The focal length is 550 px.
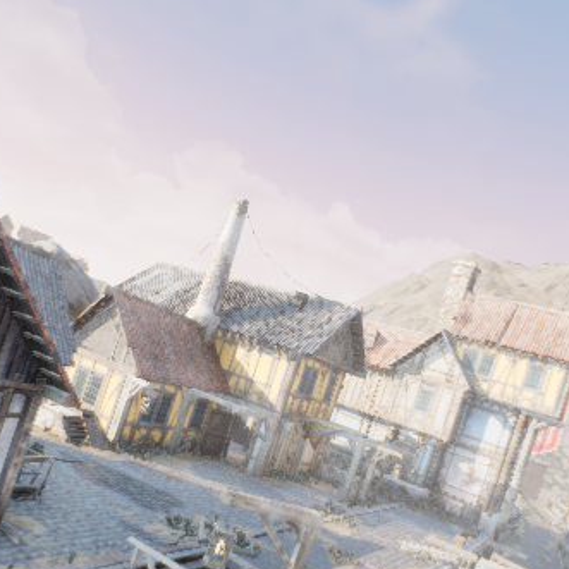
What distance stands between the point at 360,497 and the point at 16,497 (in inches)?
748

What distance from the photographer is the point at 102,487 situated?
14.9 m

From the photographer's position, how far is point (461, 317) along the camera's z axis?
33.2 metres

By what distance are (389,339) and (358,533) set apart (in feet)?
61.3

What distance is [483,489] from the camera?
29841 mm

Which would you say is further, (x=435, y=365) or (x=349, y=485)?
(x=435, y=365)

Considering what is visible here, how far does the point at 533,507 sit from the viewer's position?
164 feet

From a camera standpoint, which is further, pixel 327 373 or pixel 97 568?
pixel 327 373

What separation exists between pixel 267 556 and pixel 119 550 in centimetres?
450

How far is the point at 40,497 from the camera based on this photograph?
12.2 metres

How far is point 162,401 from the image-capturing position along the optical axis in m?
21.9

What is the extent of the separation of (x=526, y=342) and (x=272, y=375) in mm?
15028

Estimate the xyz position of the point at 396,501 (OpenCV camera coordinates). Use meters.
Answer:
(5.96, 11.74, 28.57)

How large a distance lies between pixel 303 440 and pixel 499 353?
12.6 meters

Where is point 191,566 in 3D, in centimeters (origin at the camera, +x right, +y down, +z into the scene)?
(-216, 659, 1190)

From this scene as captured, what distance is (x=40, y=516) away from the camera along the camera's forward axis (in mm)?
11453

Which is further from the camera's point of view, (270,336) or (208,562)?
(270,336)

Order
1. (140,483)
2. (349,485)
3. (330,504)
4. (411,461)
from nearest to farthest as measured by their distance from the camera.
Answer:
(140,483) → (330,504) → (349,485) → (411,461)

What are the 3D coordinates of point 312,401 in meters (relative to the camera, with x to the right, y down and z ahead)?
(1.32, 5.91, 26.66)

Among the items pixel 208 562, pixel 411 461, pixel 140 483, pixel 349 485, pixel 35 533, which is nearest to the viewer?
pixel 208 562

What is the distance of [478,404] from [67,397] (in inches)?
1051

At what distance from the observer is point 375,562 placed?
54.1ft

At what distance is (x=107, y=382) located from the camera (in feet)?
67.9
